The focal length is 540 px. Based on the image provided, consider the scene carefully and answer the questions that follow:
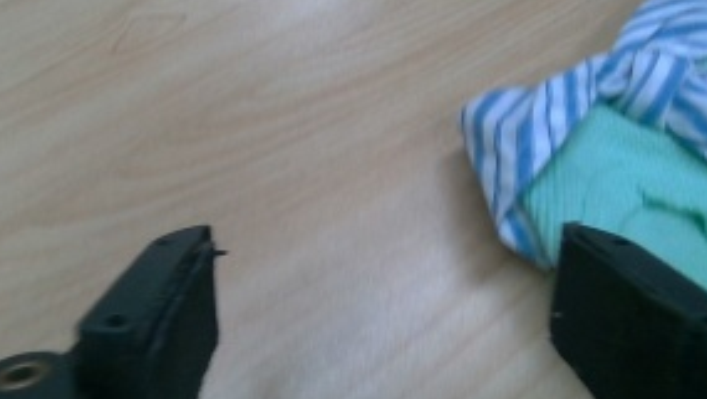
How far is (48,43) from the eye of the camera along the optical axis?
7.91 inches

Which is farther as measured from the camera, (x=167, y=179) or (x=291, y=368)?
(x=167, y=179)

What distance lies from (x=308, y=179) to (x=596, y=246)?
102 mm

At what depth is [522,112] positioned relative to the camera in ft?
0.551

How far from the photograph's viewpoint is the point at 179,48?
0.662 feet

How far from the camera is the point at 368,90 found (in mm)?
196

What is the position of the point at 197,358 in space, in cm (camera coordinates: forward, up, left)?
(8.5, -2.6, 2.6)

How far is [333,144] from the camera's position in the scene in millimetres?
183

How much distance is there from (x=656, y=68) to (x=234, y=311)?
15.1 cm

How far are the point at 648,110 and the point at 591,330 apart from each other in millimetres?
113

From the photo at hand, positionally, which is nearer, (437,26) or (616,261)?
(616,261)

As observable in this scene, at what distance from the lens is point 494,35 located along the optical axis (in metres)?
0.212

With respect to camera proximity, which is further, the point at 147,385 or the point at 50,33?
the point at 50,33

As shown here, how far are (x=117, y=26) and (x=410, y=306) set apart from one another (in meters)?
0.155

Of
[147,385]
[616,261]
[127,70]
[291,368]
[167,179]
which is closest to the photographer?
[147,385]

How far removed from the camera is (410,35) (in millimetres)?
210

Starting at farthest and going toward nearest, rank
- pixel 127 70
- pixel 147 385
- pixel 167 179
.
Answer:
pixel 127 70
pixel 167 179
pixel 147 385

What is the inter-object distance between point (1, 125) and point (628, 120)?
0.693ft

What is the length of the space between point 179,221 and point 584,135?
130mm

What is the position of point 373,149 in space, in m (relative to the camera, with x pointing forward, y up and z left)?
(0.183, 0.016, -0.006)

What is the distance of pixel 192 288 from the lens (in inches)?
3.27

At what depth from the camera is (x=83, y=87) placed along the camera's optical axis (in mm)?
191

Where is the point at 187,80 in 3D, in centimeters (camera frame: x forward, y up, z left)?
(19.4, 4.3, 6.1)
